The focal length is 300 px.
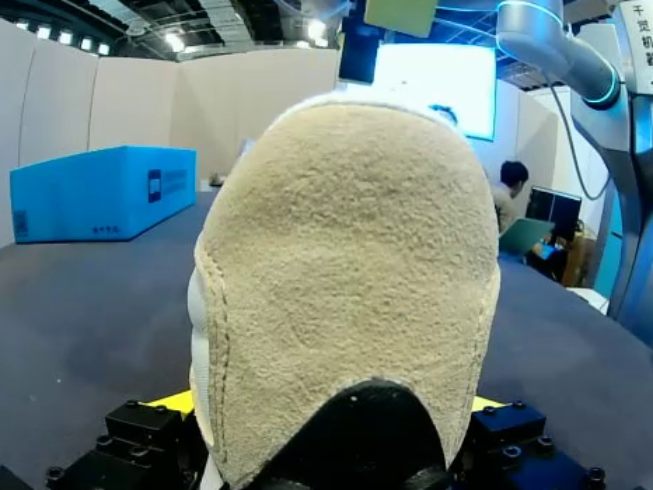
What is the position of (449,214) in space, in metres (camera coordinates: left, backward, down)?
(-0.025, -0.058, -0.007)

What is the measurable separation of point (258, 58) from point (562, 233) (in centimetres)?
292.7

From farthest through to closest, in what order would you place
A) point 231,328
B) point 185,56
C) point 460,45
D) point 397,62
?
point 185,56 → point 397,62 → point 460,45 → point 231,328

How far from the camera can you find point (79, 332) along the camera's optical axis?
0.500 ft

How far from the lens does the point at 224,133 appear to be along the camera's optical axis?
2.34 meters

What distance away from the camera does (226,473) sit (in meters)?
0.05

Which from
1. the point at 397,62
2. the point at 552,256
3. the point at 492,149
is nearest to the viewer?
the point at 397,62

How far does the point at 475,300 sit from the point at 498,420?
4.0 centimetres

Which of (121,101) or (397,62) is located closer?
(397,62)

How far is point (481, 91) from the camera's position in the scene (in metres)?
1.51

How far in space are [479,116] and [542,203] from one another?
3.671ft

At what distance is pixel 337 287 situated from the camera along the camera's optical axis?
56mm

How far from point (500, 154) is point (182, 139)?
2.79 m

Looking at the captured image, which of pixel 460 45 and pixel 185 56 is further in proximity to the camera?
pixel 185 56

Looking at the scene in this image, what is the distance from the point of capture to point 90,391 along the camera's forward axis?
107 millimetres

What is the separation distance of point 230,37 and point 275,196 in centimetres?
492.3

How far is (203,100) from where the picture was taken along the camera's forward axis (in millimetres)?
2267

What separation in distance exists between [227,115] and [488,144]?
218.3 cm

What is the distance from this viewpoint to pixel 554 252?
185.6cm

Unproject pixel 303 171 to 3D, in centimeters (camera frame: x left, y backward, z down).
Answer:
(0.4, -5.6, -1.4)

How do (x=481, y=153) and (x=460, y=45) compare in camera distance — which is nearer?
(x=460, y=45)

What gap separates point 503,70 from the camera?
2816 millimetres

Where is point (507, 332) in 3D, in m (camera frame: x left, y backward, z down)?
(-0.155, -0.210, 0.071)
